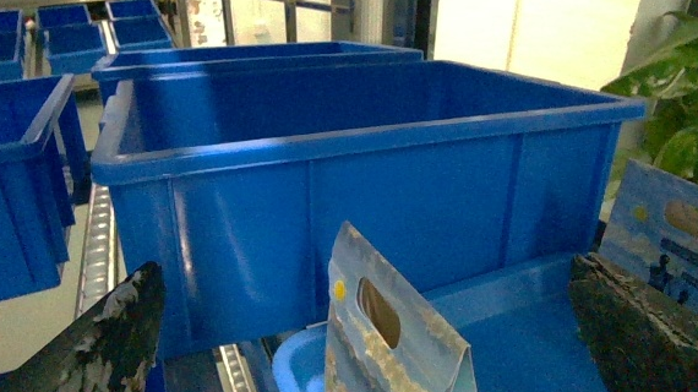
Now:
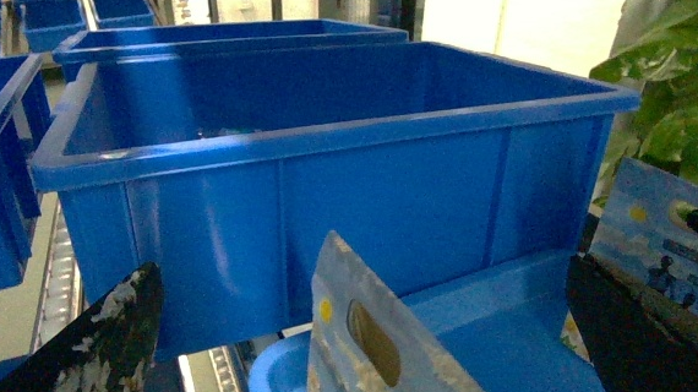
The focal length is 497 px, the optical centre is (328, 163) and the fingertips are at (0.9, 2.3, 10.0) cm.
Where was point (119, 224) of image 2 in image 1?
[165, 218]
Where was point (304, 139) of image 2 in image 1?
[331, 141]
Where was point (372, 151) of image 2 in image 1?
[394, 154]
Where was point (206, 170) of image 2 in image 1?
[244, 169]
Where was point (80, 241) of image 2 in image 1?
[128, 234]
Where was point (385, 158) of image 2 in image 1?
[405, 161]
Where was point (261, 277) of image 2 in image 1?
[289, 272]
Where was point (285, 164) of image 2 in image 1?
[314, 166]
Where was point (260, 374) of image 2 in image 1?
[283, 361]
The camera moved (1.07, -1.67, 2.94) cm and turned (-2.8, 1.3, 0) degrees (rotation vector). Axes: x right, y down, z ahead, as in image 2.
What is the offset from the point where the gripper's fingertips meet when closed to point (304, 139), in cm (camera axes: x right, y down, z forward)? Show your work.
Same point in image 1: (331, 141)
Lens distortion: small
Corrected for the turn = (331, 141) rotated by (2.8, -1.3, 0) degrees = (320, 117)
Disparity in y = 117 − 139 = -22 px
Pixels from centre = 117 − 163 = -46 px
Depth = (focal length × move down − pixels from centre × move ahead) ÷ disparity = (497 × (-1.67) − (-46) × 2.94) ÷ (-22) = (-829.99 − (-135.24)) ÷ (-22) = -694.75 ÷ (-22) = 31.6 cm
Right of the camera = (x − centre x) × depth ÷ focal length = (304 − 328) × 31.6 ÷ 497 = -1.5 cm
Down from the camera = (y − centre y) × depth ÷ focal length = (139 − 163) × 31.6 ÷ 497 = -1.5 cm
From the fingertips = (right, down, depth) − fingertips = (-1.5, -1.5, 31.6) − (0.9, 2.3, 10.0) = (-2.4, -3.8, 21.6) cm
Would the fingertips close on that exact spot? no
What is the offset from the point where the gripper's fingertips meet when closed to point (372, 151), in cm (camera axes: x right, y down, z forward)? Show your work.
Same point in image 1: (394, 154)
Lens distortion: small
Corrected for the turn = (394, 154) rotated by (2.8, -1.3, 0) degrees = (383, 130)
Disparity in y = 130 − 151 = -21 px
Pixels from centre = 130 − 163 = -33 px
Depth = (focal length × move down − pixels from centre × move ahead) ÷ disparity = (497 × (-1.67) − (-33) × 2.94) ÷ (-21) = (-829.99 − (-97.02)) ÷ (-21) = -732.97 ÷ (-21) = 34.9 cm
Right of the camera = (x − centre x) × depth ÷ focal length = (372 − 328) × 34.9 ÷ 497 = 3.1 cm
Down from the camera = (y − centre y) × depth ÷ focal length = (151 − 163) × 34.9 ÷ 497 = -0.8 cm
From the fingertips = (right, down, depth) − fingertips = (3.1, -0.8, 34.9) − (0.9, 2.3, 10.0) = (2.2, -3.1, 24.9) cm
Would the fingertips close on that exact spot? no
